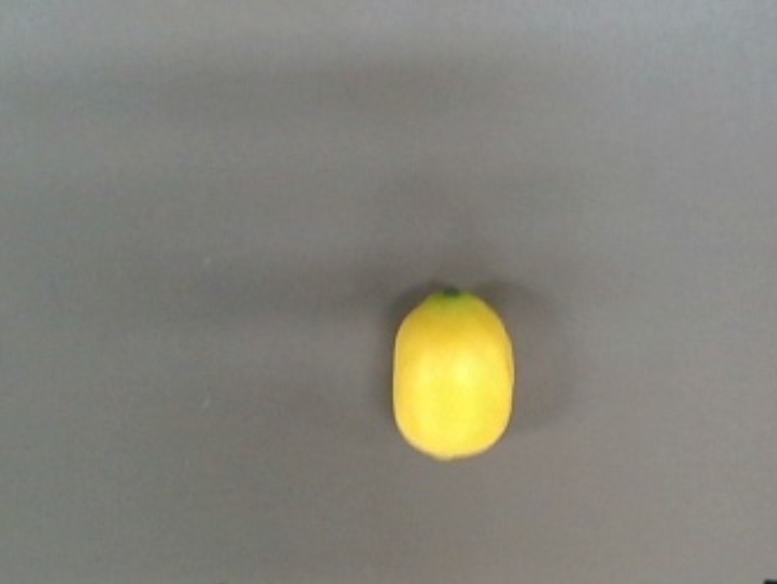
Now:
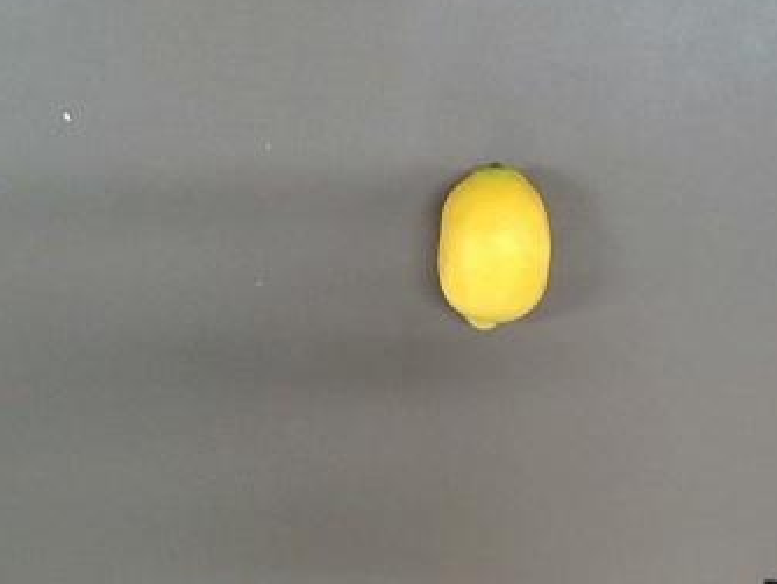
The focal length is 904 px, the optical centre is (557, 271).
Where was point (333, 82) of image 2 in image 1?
[272, 191]
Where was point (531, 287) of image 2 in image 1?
[494, 419]
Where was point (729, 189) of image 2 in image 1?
[706, 296]
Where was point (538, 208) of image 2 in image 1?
[498, 336]
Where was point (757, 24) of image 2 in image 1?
[735, 122]
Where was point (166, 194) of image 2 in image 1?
[95, 312]
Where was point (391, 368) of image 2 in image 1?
[349, 485]
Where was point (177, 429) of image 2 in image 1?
[124, 551]
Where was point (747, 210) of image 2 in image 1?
[726, 317]
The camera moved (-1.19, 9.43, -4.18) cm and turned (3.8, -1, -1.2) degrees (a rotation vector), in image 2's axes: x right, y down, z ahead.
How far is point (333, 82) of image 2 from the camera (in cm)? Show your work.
Match in image 1: (272, 191)
Lens distortion: small
Corrected for the turn = (272, 191) rotated by (-3.8, 1, 1.2) degrees = (291, 246)
Disparity in y = 246 − 82 = 164 px
Pixels from centre = 246 − 271 = -25 px
Depth = (focal length × move down − pixels from centre × move ahead) / disparity = (904 × 9.43 − (-25) × (-4.18)) / 164 = (8524.72 − 104.5) / 164 = 8420.22 / 164 = 51.3 cm
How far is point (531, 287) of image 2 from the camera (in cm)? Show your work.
Match in image 1: (494, 419)
Lens distortion: small
Corrected for the turn = (494, 419) rotated by (-3.8, 1, 1.2) degrees = (505, 480)
Disparity in y = 480 − 287 = 193 px
Pixels from centre = 480 − 271 = 209 px
Depth = (focal length × move down − pixels from centre × move ahead) / disparity = (904 × 9.43 − 209 × (-4.18)) / 193 = (8524.72 − (-873.62)) / 193 = 9398.34 / 193 = 48.7 cm
